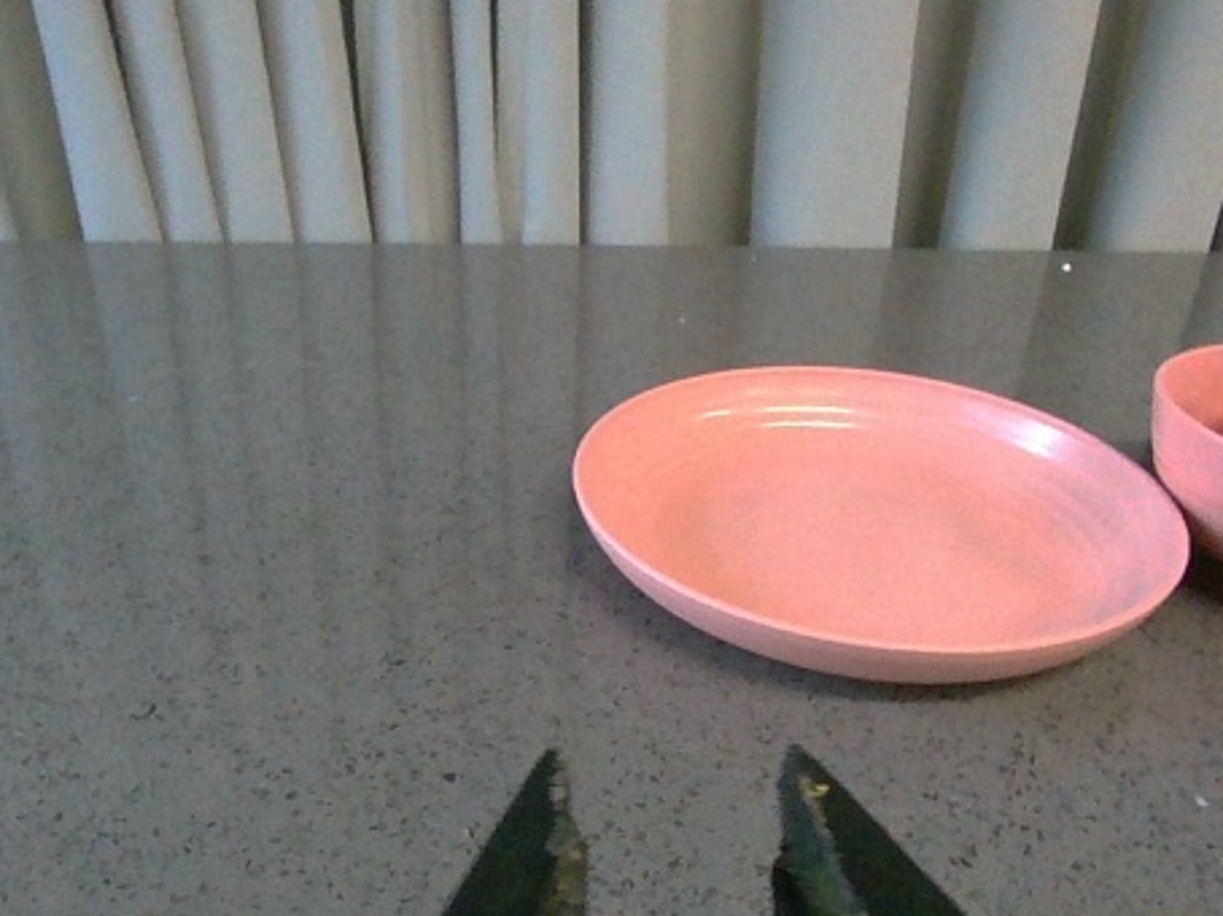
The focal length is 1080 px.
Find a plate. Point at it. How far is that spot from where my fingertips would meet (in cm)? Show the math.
Where the fingertips would meet: pixel (651, 761), depth ~ 10.2 cm
Plate: pixel (855, 521), depth ~ 37.9 cm
Ahead = object depth - fingertip depth = 37.9 - 10.2 = 27.7 cm
Right of the fingertips ~ 9.6 cm
Down from the fingertips ~ -2.6 cm
Distance = sqrt(ahead**2 + right**2 + down**2) = sqrt(27.7**2 + 9.6**2 + (-2.6)**2) = 29.4 cm
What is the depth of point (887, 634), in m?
0.323
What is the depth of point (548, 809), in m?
0.086
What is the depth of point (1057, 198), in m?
0.705
